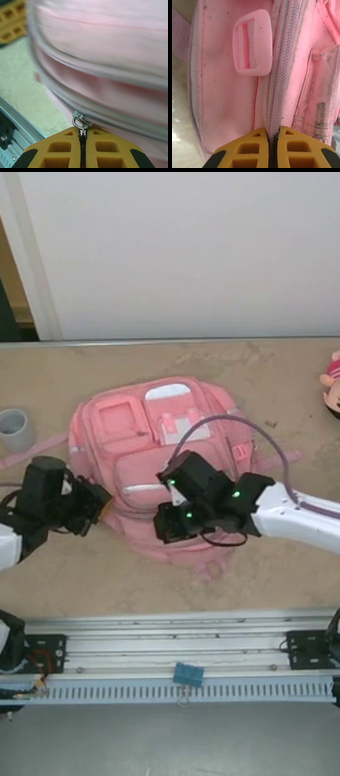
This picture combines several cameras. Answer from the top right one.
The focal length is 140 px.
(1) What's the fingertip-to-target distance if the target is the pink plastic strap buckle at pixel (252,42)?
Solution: around 61mm
